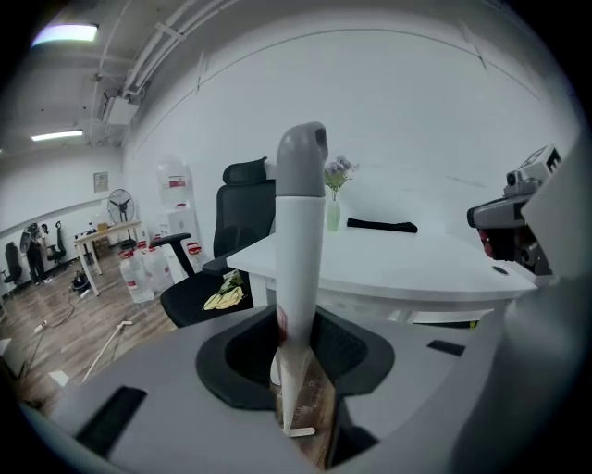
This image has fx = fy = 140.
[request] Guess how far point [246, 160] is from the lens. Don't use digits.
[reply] Ninety centimetres.
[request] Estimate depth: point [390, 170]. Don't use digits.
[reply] Sixty-two centimetres.
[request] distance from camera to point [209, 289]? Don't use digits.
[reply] Sixty-eight centimetres.
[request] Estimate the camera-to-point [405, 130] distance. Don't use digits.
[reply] Fifty-two centimetres.
